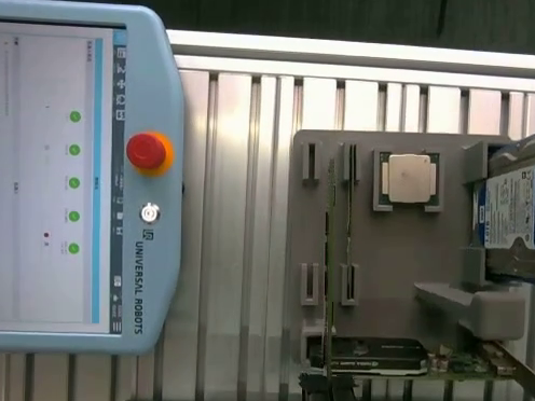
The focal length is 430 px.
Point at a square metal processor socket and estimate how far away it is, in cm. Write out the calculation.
Position in the image: (410, 174)
Edges: (410, 154), (410, 203)
Size in the image = 203 - 154 = 49 px
Real size: about 4.4 cm
Distance from the camera = focal length * real size / size in the image = 430 * 4.4 / 49 = 38.6 cm
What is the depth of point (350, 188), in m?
0.380
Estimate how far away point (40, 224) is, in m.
0.362
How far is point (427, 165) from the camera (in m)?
0.383
